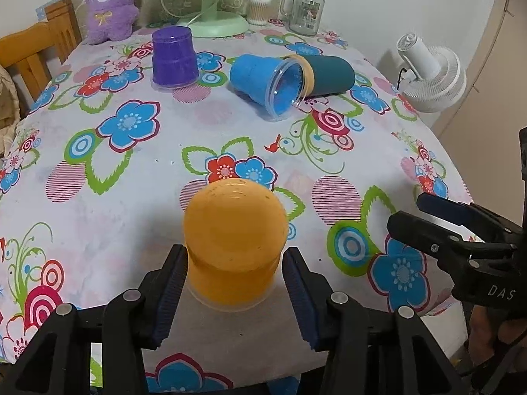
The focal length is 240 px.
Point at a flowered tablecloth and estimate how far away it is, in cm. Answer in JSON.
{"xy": [122, 189], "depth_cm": 21.5}
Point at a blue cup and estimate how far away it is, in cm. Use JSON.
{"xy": [265, 83], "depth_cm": 23.9}
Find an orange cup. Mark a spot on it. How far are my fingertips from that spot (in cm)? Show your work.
Where the fingertips would meet: at (231, 250), depth: about 13.1 cm
Orange cup: at (235, 240), depth: about 11.5 cm
Ahead = object depth - fingertip depth = 11.5 - 13.1 = -1.6 cm
Right of the fingertips: about 0.2 cm
Down from the fingertips: about -0.9 cm
Straight-line distance = sqrt(ahead^2 + right^2 + down^2) = sqrt((-1.6)^2 + 0.2^2 + (-0.9)^2) = 1.8 cm
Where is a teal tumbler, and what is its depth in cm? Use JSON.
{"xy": [327, 75], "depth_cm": 28.1}
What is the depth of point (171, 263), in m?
0.10
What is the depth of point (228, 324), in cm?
15.6
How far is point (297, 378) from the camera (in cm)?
13.2
